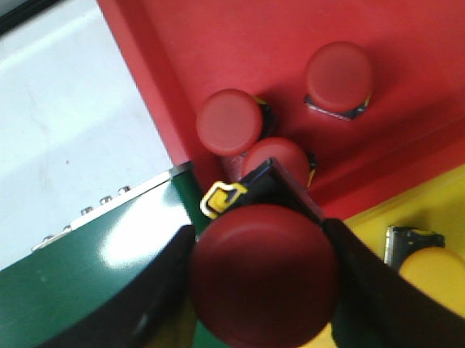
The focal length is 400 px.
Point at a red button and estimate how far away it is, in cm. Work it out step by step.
Position in the image: (229, 119)
Opposite edges: (229, 89), (229, 155)
Span in pixels = 155 − 89 = 66 px
Physical span ≈ 3.8 cm
Distance from the camera = focal length × physical span / span in pixels = 400 × 3.8 / 66 = 23.0 cm
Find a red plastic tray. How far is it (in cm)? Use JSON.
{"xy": [202, 27], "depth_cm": 30.9}
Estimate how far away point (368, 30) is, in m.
0.290
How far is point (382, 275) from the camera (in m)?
0.082
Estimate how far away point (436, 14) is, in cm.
28.3
